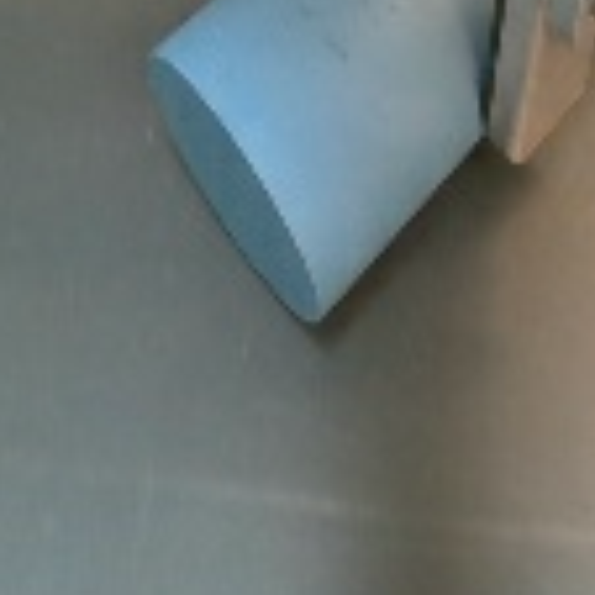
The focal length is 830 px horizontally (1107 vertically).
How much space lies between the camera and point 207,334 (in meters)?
0.14

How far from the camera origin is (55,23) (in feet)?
0.55

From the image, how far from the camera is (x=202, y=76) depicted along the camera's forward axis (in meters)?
0.13

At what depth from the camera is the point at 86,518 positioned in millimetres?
132

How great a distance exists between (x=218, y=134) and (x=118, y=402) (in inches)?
1.43

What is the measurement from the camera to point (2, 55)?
0.17 meters

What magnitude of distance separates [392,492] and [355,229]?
0.104ft

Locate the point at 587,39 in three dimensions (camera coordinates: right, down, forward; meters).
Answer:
(0.045, -0.030, 0.122)

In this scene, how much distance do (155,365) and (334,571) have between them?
39mm

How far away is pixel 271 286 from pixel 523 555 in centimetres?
5.2

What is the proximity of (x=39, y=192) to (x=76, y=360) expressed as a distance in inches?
1.07

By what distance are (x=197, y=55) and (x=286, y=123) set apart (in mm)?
18

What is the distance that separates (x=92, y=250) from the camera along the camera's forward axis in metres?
0.15

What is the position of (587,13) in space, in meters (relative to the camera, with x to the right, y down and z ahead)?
(0.043, -0.031, 0.116)

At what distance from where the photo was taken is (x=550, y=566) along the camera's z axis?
12.4cm

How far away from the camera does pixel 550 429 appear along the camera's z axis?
0.13 meters

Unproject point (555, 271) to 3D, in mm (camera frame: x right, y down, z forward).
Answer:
(45, -3, 140)

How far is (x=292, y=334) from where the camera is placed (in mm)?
140
